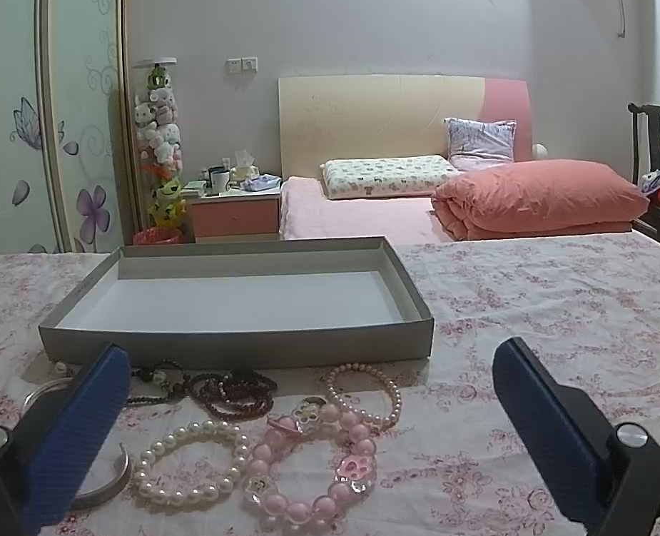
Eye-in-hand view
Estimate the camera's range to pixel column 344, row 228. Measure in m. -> 1.627
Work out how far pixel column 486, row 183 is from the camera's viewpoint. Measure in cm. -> 136.3
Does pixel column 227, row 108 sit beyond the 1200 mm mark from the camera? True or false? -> True
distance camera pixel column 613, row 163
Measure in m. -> 2.562
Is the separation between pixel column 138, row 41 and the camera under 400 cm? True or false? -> True
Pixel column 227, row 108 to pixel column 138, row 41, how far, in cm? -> 67.5
